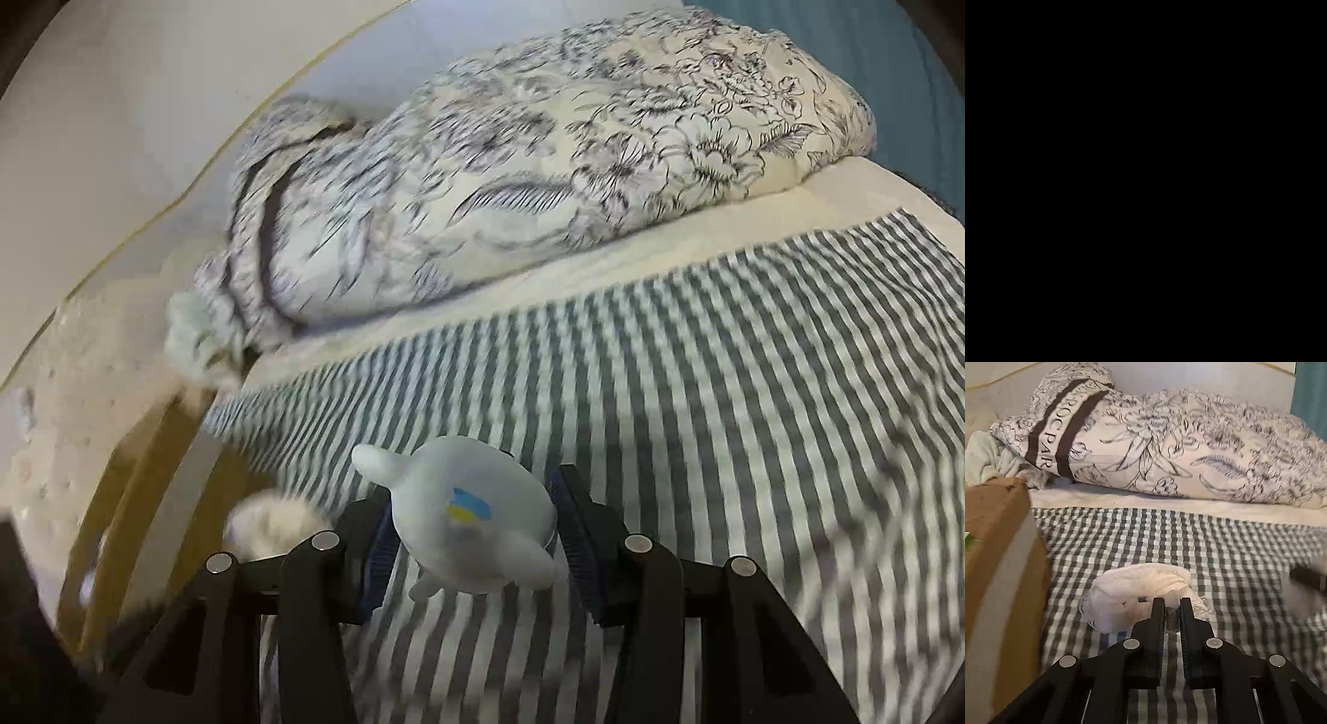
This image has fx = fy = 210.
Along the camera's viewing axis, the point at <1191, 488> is 432 mm out.
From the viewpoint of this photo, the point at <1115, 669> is 60 mm away.
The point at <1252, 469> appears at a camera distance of 414 mm.
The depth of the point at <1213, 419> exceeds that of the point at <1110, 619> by 325 mm.
